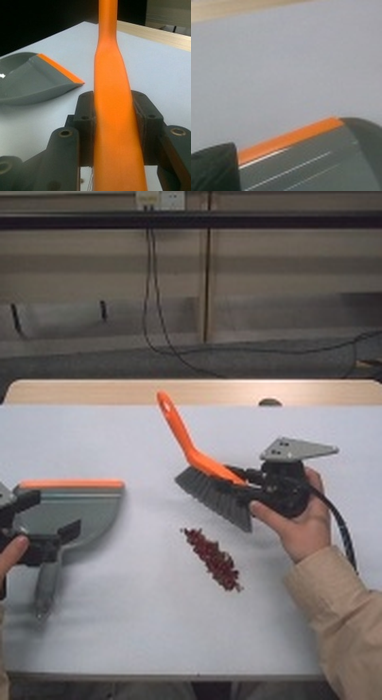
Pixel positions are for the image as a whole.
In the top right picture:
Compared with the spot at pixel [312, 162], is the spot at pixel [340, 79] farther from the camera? Yes.
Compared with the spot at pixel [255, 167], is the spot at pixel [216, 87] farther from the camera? Yes.
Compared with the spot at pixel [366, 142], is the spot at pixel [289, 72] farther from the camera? Yes.
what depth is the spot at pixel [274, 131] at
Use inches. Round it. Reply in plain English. The spot at pixel [274, 131] sits about 10 inches away.
